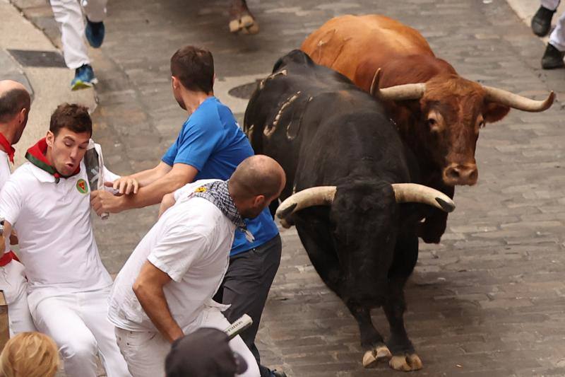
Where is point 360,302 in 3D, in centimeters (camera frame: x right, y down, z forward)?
(53, 77, 1399)

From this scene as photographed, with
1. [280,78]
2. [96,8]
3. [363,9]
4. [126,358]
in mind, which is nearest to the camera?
[126,358]

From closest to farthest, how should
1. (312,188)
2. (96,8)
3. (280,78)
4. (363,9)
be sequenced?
(312,188), (280,78), (96,8), (363,9)

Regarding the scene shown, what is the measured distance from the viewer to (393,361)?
48.7 feet

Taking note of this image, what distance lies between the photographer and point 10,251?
12.5 meters

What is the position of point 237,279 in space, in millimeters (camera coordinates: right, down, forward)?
(-283, 570, 13023)

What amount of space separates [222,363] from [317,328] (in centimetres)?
893

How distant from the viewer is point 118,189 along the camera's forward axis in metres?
12.7

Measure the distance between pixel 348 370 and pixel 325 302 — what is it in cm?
212

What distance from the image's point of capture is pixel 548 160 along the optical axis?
22.1 meters

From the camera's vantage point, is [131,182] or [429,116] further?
[429,116]

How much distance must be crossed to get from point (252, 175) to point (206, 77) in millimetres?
2557

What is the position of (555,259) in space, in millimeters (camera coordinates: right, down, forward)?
(2404, 628, 18172)

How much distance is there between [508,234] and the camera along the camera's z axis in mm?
19250

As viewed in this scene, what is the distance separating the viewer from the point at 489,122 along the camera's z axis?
17.2 m

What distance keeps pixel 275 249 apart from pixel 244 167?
8.66 feet

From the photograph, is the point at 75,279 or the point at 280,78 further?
the point at 280,78

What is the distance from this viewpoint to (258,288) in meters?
13.1

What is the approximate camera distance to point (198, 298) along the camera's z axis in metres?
11.0

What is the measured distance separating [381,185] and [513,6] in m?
16.2

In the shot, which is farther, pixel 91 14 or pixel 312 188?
pixel 91 14

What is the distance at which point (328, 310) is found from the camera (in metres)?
16.8

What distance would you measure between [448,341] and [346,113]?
1904mm
